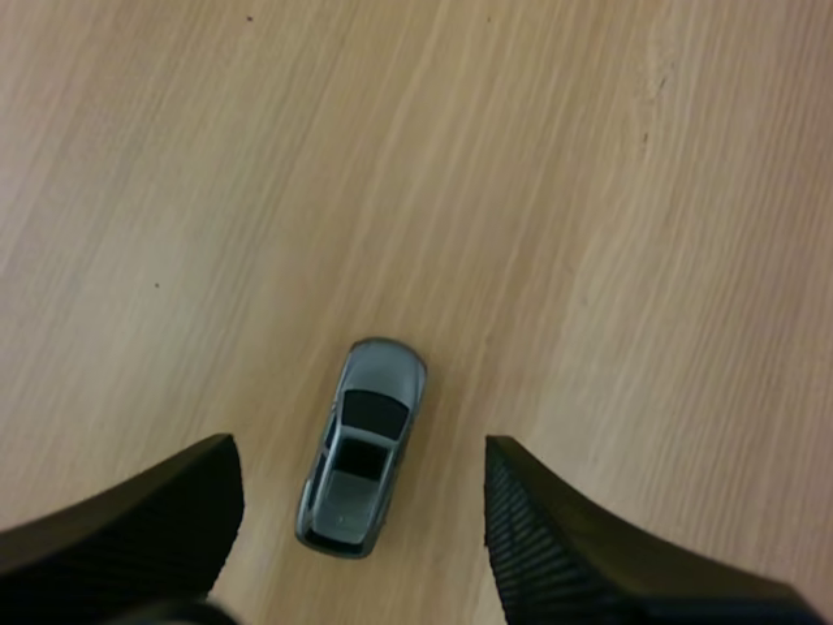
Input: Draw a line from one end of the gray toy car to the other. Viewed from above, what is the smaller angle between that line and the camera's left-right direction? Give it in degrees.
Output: 72
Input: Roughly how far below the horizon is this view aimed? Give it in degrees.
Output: 83
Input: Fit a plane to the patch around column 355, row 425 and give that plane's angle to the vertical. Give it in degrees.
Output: 74
